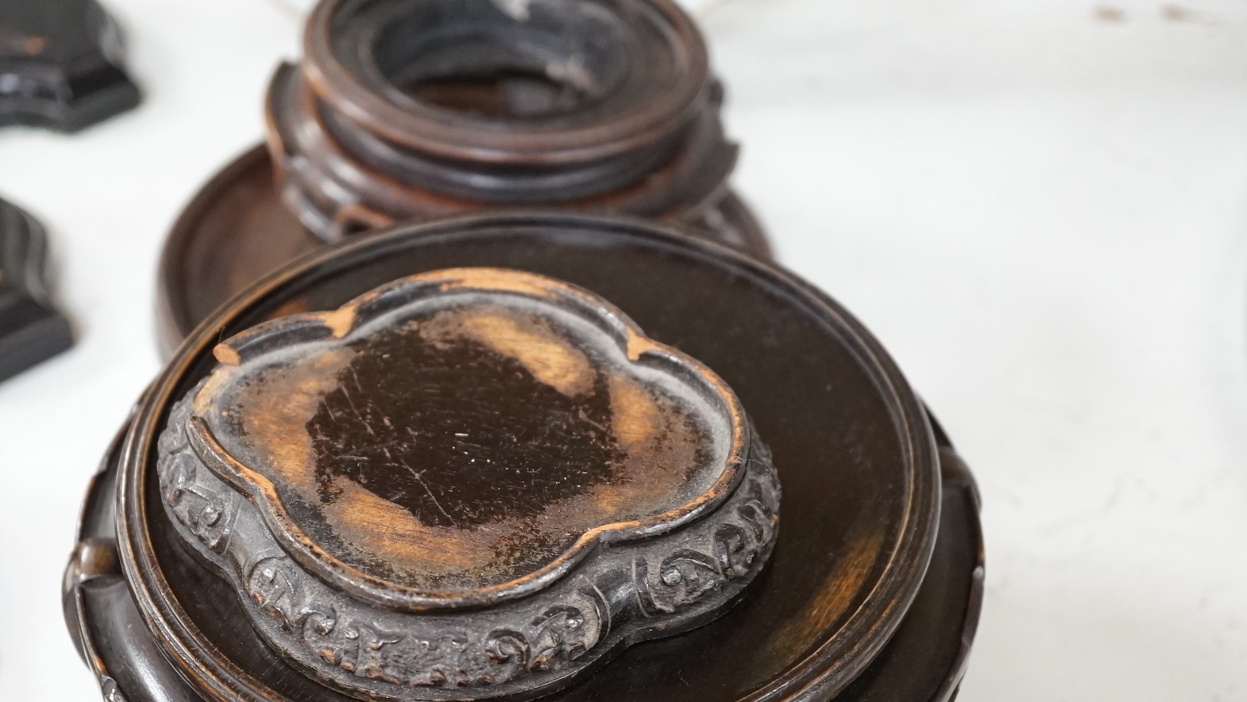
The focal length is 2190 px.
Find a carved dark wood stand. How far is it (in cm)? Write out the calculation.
Pixel: (526, 580)
Edge pixels: (65, 580), (975, 580)
Apparent span = 975 − 65 = 910 px
Physical span ≈ 20.0 cm
Depth = focal length × physical span ÷ apparent span = 2190 × 20.0 ÷ 910 = 48.1 cm
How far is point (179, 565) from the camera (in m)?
0.493
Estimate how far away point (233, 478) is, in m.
0.485
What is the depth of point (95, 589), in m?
0.504
